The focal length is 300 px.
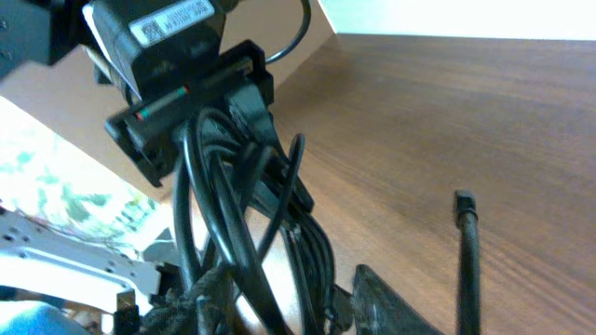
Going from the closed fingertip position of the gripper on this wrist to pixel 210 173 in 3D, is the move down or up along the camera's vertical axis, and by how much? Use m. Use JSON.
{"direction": "up", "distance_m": 0.032}

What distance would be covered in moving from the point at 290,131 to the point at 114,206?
7.185ft

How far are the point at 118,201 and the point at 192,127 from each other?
2674 millimetres

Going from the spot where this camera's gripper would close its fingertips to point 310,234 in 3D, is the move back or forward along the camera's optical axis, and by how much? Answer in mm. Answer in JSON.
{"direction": "forward", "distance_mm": 71}

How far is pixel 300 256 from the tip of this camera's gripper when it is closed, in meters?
0.07

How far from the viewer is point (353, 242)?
1.612 feet

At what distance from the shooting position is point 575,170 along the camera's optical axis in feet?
1.26

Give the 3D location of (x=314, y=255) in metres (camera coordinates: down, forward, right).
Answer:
(0.048, 0.163, 0.010)

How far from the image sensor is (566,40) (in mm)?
517

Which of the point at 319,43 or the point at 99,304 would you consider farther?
the point at 319,43

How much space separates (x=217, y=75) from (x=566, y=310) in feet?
1.32

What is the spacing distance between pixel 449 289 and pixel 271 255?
1.001 feet

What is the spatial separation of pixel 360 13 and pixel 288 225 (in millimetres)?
881

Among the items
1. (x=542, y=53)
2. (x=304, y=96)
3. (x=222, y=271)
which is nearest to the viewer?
(x=222, y=271)

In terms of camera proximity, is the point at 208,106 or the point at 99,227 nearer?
the point at 208,106

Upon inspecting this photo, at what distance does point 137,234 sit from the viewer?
100.59 inches

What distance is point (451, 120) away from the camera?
1.778 ft

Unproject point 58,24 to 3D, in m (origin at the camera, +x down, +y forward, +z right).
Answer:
(-0.089, 0.187, -0.148)

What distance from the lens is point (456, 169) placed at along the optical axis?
47.5 centimetres

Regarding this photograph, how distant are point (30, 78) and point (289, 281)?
0.76 meters

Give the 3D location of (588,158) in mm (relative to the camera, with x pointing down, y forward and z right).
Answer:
(-11, 385, 376)

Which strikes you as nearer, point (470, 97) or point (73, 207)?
point (470, 97)

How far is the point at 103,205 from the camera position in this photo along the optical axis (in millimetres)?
2364

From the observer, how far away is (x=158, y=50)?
0.11 metres

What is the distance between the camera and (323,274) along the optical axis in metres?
0.16

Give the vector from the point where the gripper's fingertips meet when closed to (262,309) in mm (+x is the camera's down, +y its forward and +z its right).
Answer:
(12, 4, -11)

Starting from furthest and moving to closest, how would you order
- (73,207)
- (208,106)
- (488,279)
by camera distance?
(73,207)
(488,279)
(208,106)
